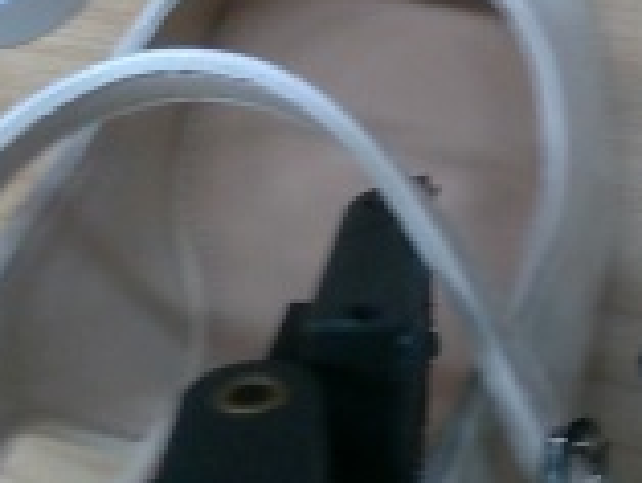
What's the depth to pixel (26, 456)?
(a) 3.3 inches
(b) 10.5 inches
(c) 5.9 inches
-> (c)
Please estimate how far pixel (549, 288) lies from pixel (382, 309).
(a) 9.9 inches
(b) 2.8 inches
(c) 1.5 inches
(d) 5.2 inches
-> (c)
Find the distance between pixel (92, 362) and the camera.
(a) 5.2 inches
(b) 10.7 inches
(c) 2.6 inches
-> (a)
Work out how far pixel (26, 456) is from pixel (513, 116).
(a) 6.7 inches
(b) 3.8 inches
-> (b)
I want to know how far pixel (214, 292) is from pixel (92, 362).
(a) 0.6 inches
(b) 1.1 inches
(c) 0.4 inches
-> (b)
